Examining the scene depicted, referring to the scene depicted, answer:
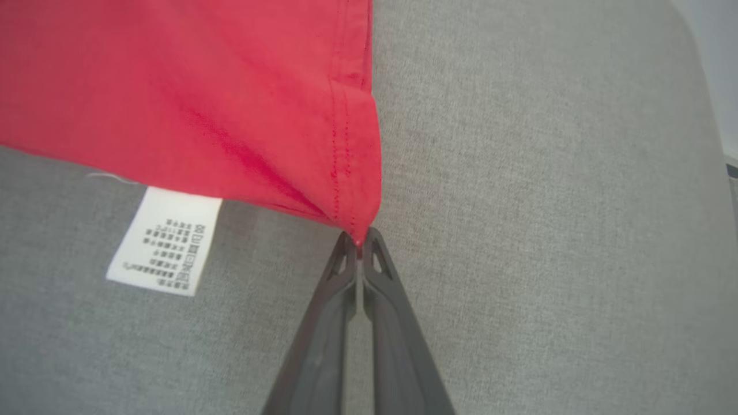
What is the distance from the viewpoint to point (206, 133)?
14.1cm

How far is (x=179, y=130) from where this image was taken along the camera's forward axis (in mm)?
139

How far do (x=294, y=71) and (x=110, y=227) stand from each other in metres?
0.122

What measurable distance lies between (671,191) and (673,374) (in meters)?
0.128

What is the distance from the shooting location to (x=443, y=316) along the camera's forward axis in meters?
0.151

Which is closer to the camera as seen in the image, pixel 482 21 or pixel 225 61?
pixel 225 61

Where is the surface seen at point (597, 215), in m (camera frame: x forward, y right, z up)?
(0.177, 0.146, 0.008)

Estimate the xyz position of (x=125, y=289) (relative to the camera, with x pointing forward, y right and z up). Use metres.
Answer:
(0.130, -0.116, -0.029)

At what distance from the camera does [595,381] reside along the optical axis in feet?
0.526

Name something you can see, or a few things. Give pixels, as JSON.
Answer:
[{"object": "white care label", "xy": [164, 241]}]

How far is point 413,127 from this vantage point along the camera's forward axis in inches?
6.48

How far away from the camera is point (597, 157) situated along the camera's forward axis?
0.186 m

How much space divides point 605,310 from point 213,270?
8.85 inches

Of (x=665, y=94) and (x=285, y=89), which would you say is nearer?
(x=285, y=89)

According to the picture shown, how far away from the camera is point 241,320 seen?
136mm

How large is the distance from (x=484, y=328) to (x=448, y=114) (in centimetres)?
12.6

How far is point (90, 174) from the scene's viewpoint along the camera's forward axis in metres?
0.134
